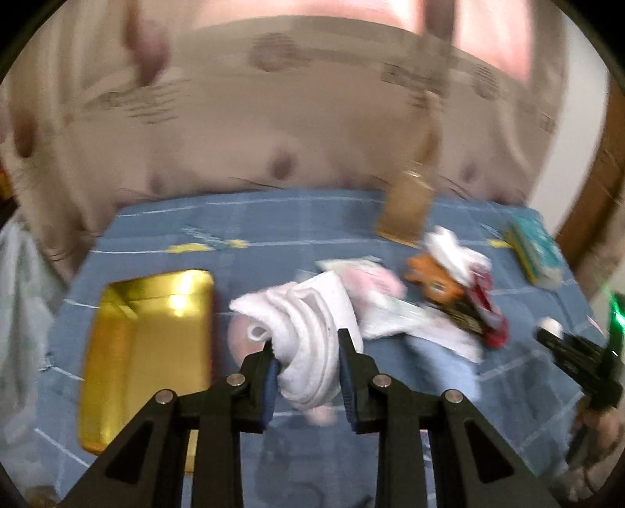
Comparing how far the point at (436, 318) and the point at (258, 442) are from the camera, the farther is the point at (436, 318).
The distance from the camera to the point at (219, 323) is two hundred eighty-one millimetres.
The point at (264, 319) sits one hundred two millimetres from the camera.
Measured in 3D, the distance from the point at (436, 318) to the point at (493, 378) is one hundred twenty-five millimetres.
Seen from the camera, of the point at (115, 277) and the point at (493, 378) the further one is the point at (115, 277).
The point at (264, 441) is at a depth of one hundred ninety millimetres.
